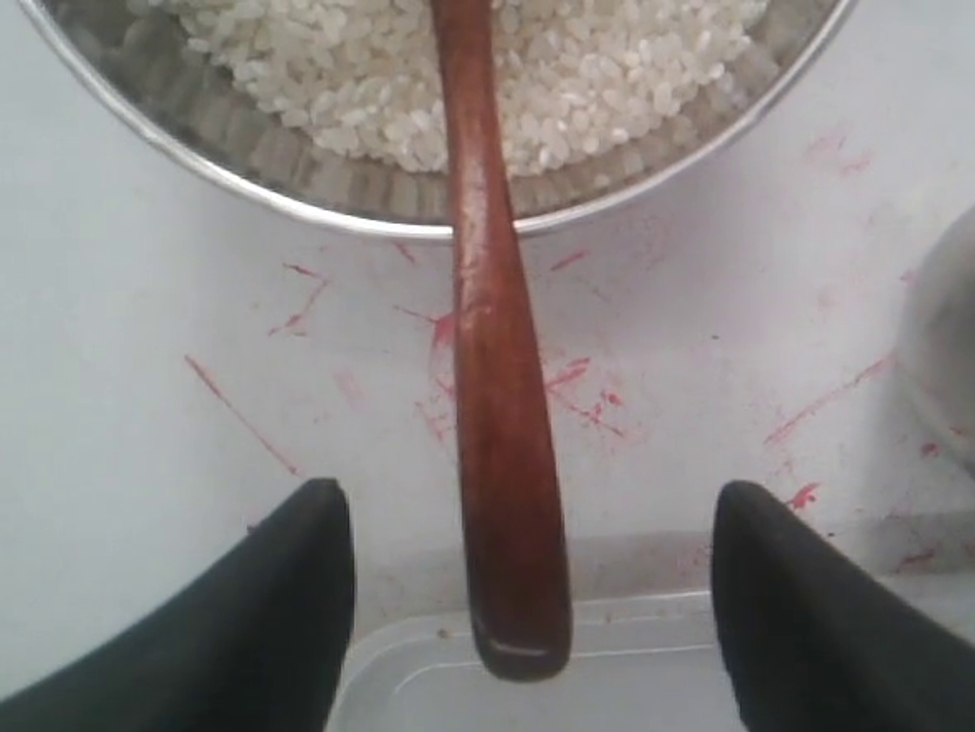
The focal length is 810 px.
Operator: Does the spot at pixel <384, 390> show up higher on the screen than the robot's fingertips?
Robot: yep
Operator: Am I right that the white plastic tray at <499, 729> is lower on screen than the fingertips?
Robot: yep
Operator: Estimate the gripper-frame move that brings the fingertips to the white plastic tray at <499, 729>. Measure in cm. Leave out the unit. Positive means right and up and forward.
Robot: [-0.6, -8.9, 6.2]
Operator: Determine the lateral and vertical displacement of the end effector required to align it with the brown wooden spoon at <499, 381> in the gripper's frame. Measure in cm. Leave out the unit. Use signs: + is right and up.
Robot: [-0.3, 2.9]
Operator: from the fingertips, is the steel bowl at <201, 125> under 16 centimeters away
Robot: yep
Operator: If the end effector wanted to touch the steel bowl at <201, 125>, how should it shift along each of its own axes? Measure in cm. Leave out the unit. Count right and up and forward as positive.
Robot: [-5.0, 6.2, 3.3]
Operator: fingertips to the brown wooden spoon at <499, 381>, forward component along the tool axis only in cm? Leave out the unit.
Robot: 0.5
